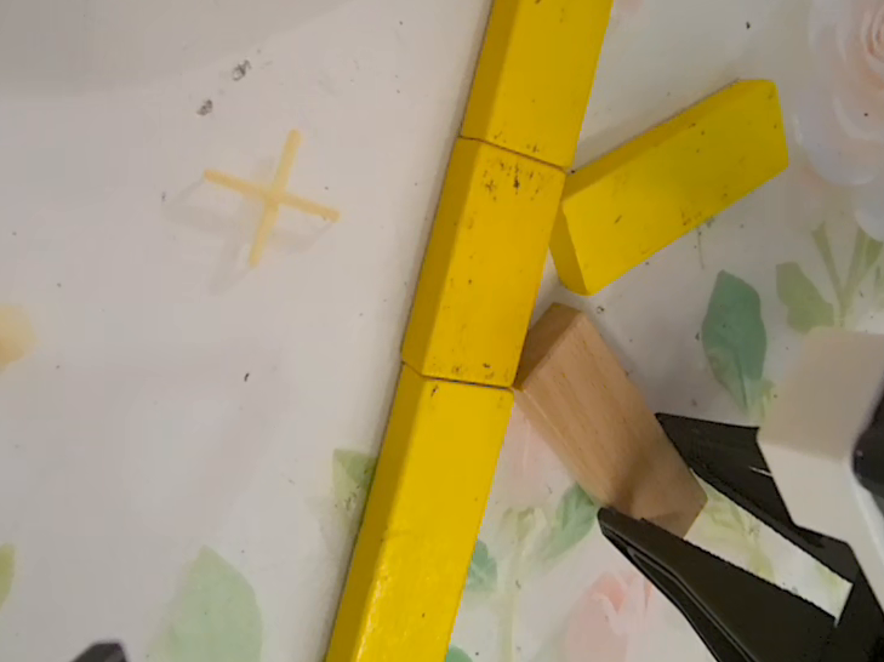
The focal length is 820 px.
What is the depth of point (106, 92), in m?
0.176
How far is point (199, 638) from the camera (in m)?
0.204
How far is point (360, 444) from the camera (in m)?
0.221
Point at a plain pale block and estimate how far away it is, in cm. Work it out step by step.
Pixel: (582, 403)
Endpoints: (560, 457), (645, 401)
Size in the image = √((645 - 560)² + (457 - 401)²) = 102 px
True size ≈ 3.2 cm
Depth = focal length × true size / size in the image = 820 × 3.2 / 102 = 25.7 cm
